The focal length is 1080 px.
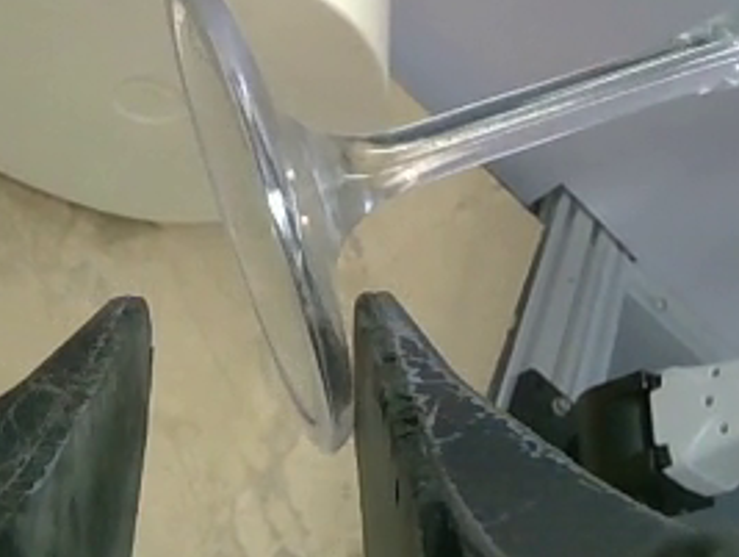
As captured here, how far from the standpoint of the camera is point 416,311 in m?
0.80

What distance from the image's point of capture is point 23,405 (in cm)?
10.2

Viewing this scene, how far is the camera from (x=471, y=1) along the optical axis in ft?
2.78

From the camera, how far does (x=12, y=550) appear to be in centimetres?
8.2

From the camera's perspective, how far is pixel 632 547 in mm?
72

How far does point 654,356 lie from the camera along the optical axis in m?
0.95

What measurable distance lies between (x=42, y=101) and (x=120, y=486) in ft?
1.44

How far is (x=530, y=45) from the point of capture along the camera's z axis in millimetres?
858

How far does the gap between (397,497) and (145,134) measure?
477 millimetres

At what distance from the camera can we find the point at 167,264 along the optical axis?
0.67 meters

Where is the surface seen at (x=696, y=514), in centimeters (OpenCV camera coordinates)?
(20.1, 14.3, 70.1)

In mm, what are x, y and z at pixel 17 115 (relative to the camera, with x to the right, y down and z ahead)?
(-183, -85, 544)

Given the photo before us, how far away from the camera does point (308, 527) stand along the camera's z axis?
66.2 cm

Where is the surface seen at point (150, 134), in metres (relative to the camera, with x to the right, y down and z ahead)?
(-0.115, -0.076, 0.558)

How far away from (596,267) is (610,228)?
0.05 metres

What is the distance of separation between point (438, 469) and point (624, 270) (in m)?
0.91
